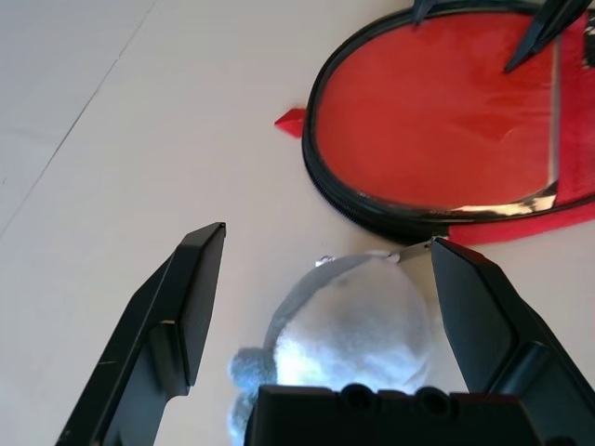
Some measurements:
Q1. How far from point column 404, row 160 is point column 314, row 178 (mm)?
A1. Approximately 59 millimeters.

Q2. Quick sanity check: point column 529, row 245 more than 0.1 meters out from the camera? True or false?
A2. true

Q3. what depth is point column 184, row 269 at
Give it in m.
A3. The depth is 0.095 meters.

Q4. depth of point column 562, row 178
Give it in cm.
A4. Around 20.0 centimeters.

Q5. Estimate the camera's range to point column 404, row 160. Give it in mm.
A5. 232 millimeters, roughly.

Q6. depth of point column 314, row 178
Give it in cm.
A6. Point column 314, row 178 sits about 24.5 centimeters away.

